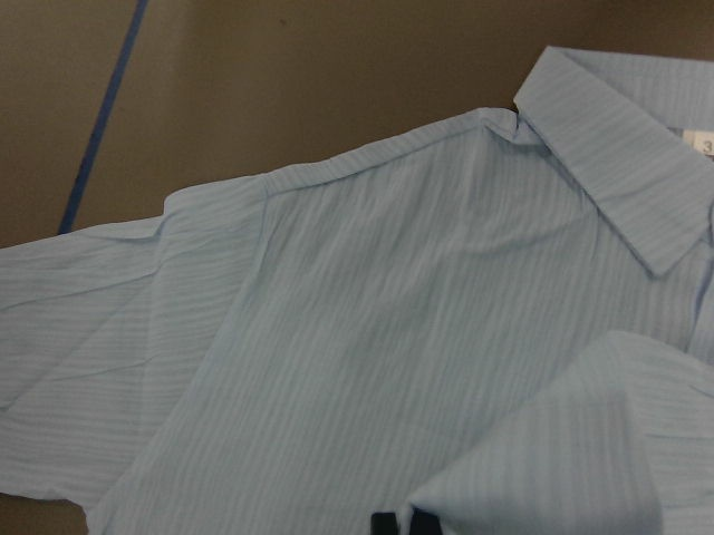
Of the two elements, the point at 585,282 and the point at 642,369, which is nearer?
the point at 642,369

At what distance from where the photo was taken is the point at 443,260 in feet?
0.923

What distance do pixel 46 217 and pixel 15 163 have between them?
0.190 feet

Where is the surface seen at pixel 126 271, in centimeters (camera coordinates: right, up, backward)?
(-14.9, -0.4, -33.1)

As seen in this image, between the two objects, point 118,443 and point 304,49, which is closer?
point 118,443

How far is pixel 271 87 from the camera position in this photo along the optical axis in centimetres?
33.8

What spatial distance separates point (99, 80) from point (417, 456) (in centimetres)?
33.9

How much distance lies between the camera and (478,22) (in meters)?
0.311

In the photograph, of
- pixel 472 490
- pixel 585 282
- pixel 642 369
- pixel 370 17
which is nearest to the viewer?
pixel 472 490

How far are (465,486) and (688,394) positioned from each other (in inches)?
5.10

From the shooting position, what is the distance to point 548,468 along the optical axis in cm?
17.8

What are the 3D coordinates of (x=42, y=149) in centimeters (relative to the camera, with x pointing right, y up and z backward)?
(-22.9, 8.4, -37.3)

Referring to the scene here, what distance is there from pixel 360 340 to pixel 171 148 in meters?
0.186

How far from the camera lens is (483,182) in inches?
11.28

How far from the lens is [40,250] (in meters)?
0.352

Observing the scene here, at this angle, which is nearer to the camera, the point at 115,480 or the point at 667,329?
the point at 667,329

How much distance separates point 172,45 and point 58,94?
97 mm

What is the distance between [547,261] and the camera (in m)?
0.269

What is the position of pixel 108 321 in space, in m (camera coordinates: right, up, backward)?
(-0.158, -0.035, -0.326)

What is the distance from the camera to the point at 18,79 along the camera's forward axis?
15.65 inches

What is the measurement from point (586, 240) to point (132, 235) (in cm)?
27.4

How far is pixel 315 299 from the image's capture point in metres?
0.295

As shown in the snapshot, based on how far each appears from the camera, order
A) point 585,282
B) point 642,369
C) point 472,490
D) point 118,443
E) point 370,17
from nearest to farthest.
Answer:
point 472,490, point 642,369, point 585,282, point 118,443, point 370,17
